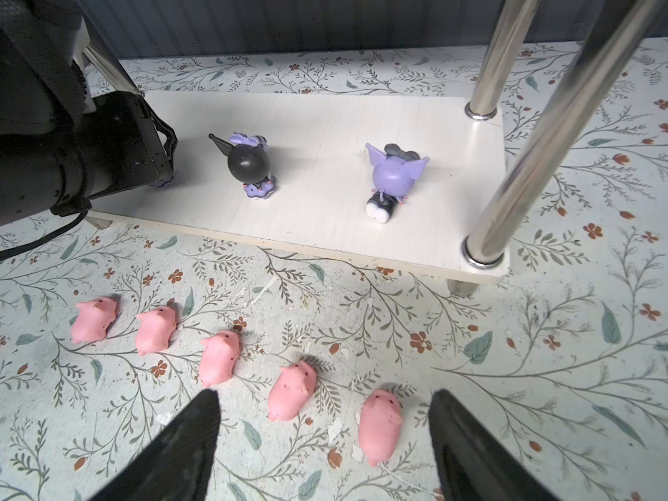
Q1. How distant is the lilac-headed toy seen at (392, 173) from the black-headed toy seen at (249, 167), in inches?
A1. About 4.7 in.

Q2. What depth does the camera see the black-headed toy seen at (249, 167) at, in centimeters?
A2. It's 23.8 cm away.

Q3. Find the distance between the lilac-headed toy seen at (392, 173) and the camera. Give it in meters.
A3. 0.229 m from the camera.

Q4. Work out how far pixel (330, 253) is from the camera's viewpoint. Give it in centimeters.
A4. About 24.8 cm from the camera.

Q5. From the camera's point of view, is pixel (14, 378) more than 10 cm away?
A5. Yes

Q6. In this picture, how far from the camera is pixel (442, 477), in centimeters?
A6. Pixel (442, 477) sits about 8.8 cm away.

